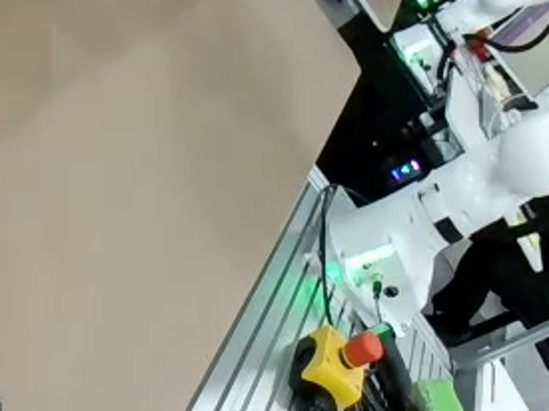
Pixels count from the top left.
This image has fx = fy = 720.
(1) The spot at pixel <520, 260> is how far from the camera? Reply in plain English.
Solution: The camera sees the spot at pixel <520, 260> at a depth of 233.1 centimetres.
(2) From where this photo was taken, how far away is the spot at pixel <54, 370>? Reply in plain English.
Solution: The distance between the lens and the spot at pixel <54, 370> is 39.2 centimetres.
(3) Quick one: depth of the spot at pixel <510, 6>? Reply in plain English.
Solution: The spot at pixel <510, 6> sits 196.7 centimetres from the camera.
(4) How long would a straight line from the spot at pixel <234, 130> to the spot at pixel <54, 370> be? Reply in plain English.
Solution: The spot at pixel <234, 130> and the spot at pixel <54, 370> sit about 36.8 centimetres from each other.
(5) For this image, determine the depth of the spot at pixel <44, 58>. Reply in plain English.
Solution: The distance between the lens and the spot at pixel <44, 58> is 51.7 centimetres.
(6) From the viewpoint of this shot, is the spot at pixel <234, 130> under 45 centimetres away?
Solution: No
